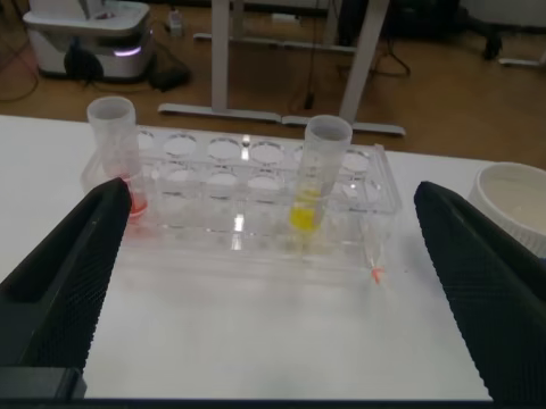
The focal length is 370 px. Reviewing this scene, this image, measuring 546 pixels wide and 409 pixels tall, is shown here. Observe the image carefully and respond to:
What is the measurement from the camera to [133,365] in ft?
0.802

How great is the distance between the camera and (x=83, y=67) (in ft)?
5.985

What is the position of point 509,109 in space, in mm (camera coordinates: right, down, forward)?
(1310, -529, 2149)

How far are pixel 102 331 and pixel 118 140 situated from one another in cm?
13.9

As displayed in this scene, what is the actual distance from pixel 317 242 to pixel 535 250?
14.6 centimetres

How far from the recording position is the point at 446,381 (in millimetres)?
262

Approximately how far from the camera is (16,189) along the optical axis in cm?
34.8

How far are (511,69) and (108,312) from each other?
3.014m

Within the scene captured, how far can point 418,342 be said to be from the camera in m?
0.280

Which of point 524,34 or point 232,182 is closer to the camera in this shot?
point 232,182

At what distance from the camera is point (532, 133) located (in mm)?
1987

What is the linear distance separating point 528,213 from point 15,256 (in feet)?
1.360

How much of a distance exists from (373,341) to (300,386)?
2.61 inches

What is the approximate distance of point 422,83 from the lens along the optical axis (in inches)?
89.81

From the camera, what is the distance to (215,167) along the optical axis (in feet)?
0.954

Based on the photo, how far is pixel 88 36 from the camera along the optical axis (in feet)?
5.840

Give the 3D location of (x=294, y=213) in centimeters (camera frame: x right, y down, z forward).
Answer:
(1.5, 0.6, 28.0)

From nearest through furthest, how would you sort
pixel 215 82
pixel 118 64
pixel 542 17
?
pixel 215 82 < pixel 118 64 < pixel 542 17

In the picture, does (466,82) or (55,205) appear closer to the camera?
(55,205)

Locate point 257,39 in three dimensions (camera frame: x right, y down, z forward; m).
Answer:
(-0.106, -1.110, 2.479)

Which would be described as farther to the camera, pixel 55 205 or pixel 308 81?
pixel 308 81

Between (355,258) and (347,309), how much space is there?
0.049 metres

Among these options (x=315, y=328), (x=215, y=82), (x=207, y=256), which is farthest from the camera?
(x=215, y=82)
